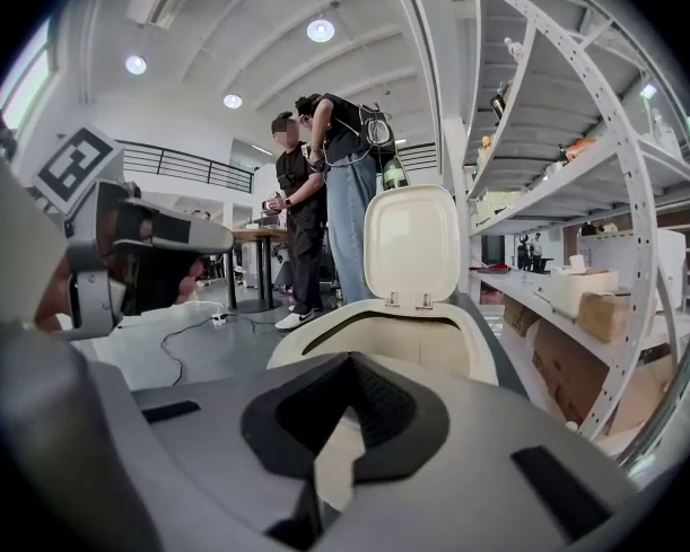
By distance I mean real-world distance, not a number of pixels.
From the spot at (191, 320), how far is the spot at (251, 250)? -> Just about 1.70 metres.
At what distance from the camera does the spot at (225, 348) appear? -> Looks like 0.81 metres.
From where this photo was taken, how far away is the spot at (191, 320)? -> It's 1.16 metres away.
How far is the spot at (225, 348) away from the spot at (234, 173)? -> Looks like 5.94 metres.
Which is the far one, the spot at (251, 250) or the spot at (480, 156)? -> Probably the spot at (251, 250).
Measure the straight-line distance from the spot at (262, 298) to the spot at (472, 234). -> About 2.44 metres apart.
